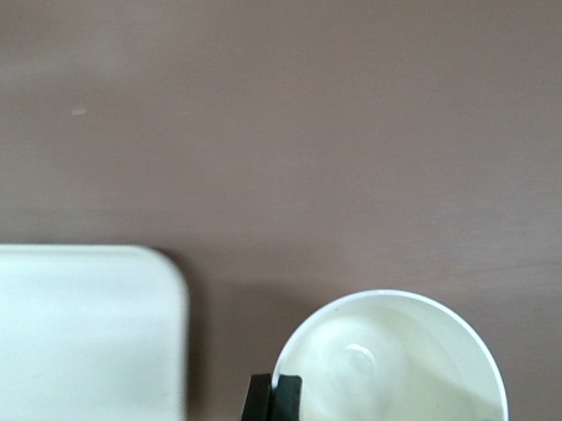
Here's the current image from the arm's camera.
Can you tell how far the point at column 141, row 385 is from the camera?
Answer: The point at column 141, row 385 appears at a camera distance of 271 millimetres.
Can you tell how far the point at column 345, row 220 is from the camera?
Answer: The point at column 345, row 220 appears at a camera distance of 278 millimetres.
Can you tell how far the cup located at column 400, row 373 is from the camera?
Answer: The cup located at column 400, row 373 appears at a camera distance of 197 millimetres.
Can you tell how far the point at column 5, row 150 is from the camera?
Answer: The point at column 5, row 150 appears at a camera distance of 298 millimetres.
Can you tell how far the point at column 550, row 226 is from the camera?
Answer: The point at column 550, row 226 appears at a camera distance of 269 millimetres.
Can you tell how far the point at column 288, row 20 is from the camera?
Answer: The point at column 288, row 20 appears at a camera distance of 295 millimetres.
